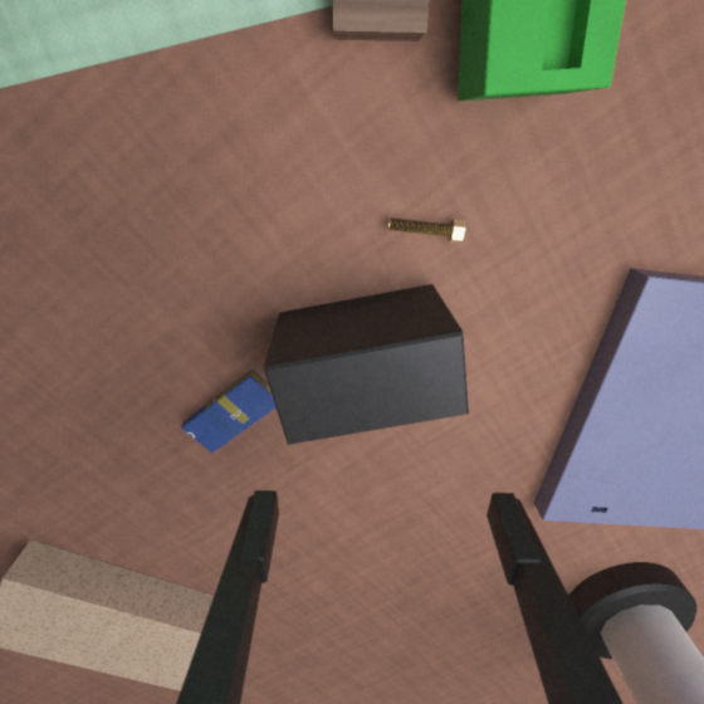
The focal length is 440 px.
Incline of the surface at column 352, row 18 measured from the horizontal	0 degrees
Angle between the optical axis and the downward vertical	27 degrees
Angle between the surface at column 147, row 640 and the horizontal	0 degrees
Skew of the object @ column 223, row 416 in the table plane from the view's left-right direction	38 degrees
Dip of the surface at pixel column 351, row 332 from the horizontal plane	90 degrees
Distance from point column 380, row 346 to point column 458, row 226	72 millimetres
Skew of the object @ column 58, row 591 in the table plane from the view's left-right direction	30 degrees
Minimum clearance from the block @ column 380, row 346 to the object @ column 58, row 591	194 millimetres
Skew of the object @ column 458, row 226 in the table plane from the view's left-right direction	7 degrees
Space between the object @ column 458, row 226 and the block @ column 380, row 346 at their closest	22 millimetres
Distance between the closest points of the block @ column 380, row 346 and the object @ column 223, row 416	15 millimetres
